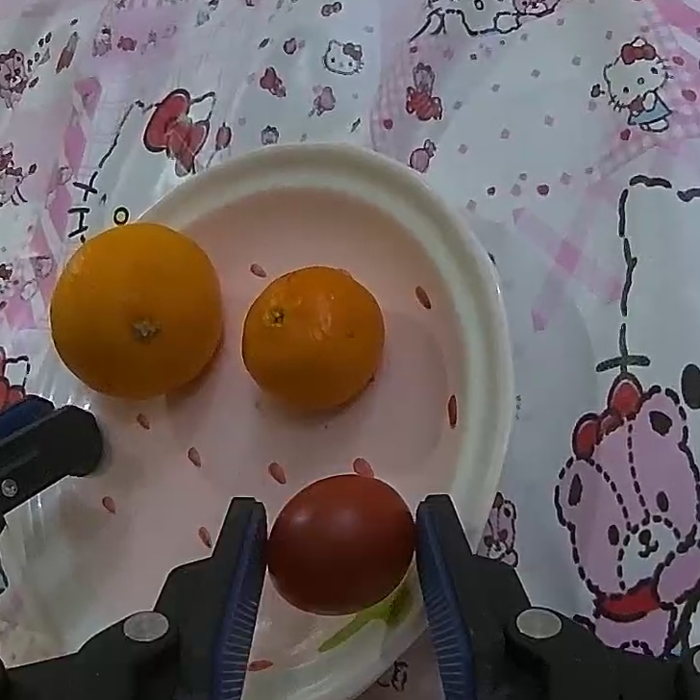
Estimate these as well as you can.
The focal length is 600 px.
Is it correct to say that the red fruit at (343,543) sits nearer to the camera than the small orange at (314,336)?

yes

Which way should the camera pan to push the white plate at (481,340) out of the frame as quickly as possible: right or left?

left

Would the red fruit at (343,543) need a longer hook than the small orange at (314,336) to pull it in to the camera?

no

